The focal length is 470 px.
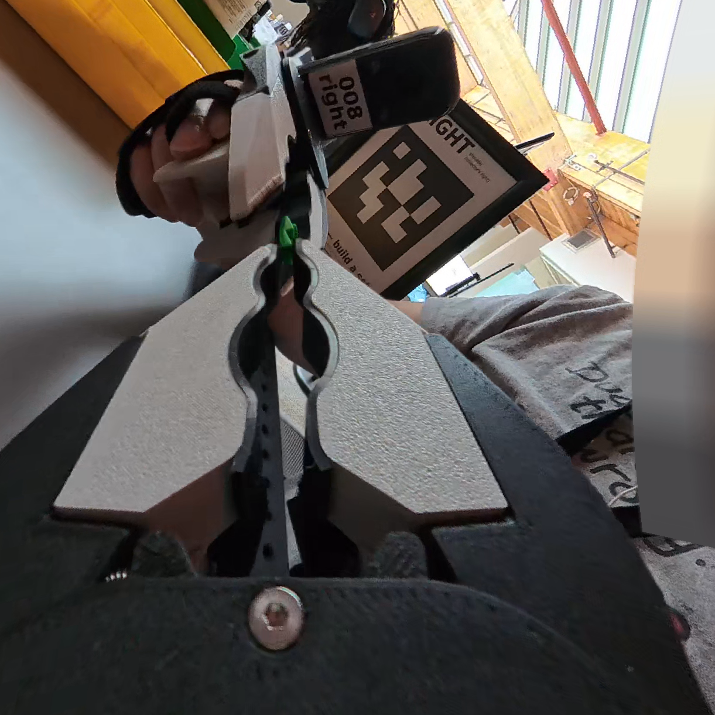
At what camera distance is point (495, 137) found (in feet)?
1.925

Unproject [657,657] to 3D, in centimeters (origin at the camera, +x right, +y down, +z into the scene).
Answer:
(3.1, 3.1, 6.1)

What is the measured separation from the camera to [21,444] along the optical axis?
0.070 m

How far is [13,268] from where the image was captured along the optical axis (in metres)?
0.222

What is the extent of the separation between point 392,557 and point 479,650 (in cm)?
1.3

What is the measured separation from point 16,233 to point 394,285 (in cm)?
46.9

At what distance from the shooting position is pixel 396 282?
0.637 meters

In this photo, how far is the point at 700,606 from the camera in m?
0.250

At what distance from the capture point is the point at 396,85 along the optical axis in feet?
0.795

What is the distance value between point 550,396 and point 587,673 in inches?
12.34

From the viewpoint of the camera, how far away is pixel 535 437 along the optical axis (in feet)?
0.269

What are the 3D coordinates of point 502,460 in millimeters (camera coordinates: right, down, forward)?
(21, 14, 78)

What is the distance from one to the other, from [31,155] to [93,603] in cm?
34.2

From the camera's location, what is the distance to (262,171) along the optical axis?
0.498ft

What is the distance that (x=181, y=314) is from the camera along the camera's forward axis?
97 mm

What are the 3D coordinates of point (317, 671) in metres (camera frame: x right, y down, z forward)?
(-0.005, 0.030, 0.051)
